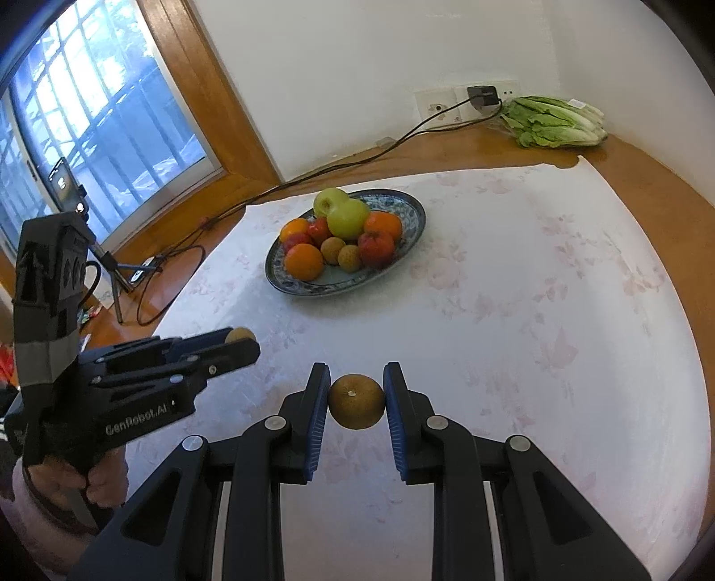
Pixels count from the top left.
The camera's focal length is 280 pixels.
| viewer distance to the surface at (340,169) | 49.1 centimetres |
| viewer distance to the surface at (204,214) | 54.7 centimetres |
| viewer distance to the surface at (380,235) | 22.2 centimetres |
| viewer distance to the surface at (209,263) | 38.9 centimetres |
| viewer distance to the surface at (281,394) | 19.6 centimetres |
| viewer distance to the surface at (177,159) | 65.1 centimetres |
